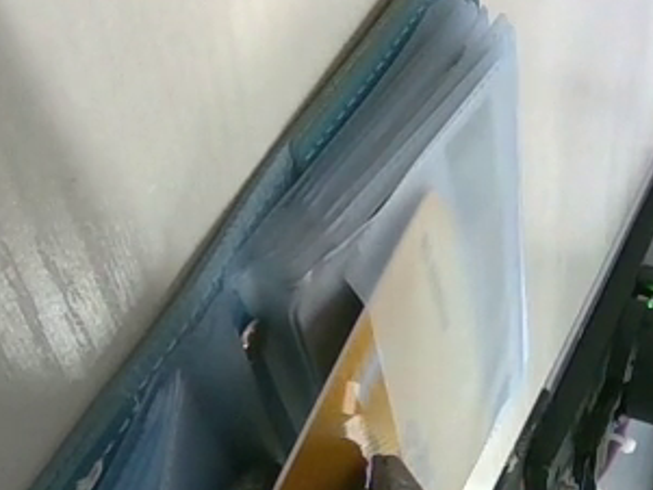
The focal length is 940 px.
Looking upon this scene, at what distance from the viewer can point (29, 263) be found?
0.313 feet

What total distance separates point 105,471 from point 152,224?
0.100ft

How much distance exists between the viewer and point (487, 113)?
0.156 meters

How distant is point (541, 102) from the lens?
24.3 centimetres

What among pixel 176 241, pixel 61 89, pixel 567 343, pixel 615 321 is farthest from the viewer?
pixel 615 321

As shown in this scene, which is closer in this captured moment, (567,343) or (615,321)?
(567,343)

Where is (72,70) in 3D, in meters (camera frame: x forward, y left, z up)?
(0.096, 0.025, 0.017)

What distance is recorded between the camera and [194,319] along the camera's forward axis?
0.123m

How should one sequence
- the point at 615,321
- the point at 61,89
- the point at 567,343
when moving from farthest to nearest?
the point at 615,321
the point at 567,343
the point at 61,89

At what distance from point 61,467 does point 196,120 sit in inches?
1.74

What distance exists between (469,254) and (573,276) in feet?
0.554

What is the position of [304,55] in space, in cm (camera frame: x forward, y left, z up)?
(13.5, 0.3, 2.6)

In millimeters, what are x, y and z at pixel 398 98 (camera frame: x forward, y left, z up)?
(145, -11, 22)

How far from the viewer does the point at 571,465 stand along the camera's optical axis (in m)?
0.369

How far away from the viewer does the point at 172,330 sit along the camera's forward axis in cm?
11.9

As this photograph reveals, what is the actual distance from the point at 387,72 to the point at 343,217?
2.7 cm

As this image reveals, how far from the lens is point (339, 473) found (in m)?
0.138

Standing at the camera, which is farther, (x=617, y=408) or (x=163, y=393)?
(x=617, y=408)

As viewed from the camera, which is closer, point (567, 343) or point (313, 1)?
point (313, 1)

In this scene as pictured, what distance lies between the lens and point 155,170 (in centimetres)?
11.1

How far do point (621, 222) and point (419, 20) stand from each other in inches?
10.26

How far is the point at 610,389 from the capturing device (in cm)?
38.1

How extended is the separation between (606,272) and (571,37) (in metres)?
0.154
